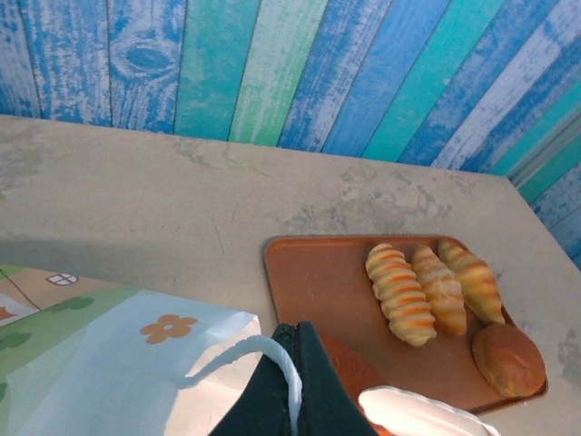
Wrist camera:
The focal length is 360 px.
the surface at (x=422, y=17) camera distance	548 millimetres
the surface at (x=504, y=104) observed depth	727 millimetres
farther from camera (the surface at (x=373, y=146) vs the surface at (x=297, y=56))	the surface at (x=373, y=146)
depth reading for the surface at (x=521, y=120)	772 millimetres
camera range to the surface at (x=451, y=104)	695 millimetres
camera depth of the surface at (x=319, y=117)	652 millimetres
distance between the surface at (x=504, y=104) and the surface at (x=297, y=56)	465 millimetres
